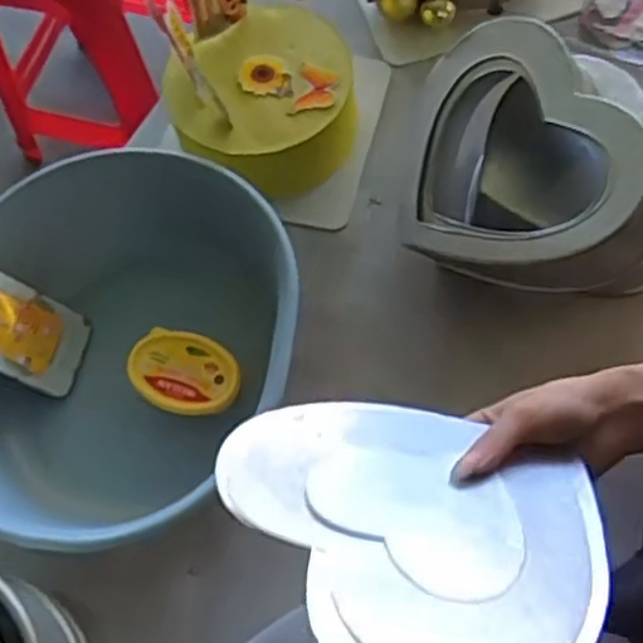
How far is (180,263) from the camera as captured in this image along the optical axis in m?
0.73

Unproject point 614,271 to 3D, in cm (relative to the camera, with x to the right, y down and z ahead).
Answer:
(23.3, -4.1, 63.4)

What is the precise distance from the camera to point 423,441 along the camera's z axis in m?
0.46

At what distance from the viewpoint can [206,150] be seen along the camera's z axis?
2.255 ft

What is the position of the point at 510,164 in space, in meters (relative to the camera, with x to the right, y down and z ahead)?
(0.175, -0.147, 0.734)

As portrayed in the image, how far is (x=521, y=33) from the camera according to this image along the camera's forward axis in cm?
62.8

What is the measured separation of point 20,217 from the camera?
0.65 meters

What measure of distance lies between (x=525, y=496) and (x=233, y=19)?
1.750 ft

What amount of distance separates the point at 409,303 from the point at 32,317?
32.4 centimetres

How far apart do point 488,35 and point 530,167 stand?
5.53 inches

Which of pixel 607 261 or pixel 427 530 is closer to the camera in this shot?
pixel 427 530

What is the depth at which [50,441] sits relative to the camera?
66.4 centimetres

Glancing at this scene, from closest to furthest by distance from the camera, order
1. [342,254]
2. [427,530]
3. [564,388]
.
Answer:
[427,530] → [564,388] → [342,254]

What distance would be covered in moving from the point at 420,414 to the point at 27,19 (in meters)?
1.10

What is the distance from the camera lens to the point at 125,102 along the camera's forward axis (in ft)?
4.53

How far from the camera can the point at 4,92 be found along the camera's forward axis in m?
1.45

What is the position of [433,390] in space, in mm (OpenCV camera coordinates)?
(96, 58, 689)

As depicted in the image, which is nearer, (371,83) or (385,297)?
(385,297)

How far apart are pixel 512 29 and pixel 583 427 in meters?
0.34

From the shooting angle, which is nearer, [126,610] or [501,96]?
[126,610]

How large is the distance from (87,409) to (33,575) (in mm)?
136

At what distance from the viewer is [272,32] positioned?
0.74 m

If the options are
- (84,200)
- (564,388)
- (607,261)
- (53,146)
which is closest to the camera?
(564,388)
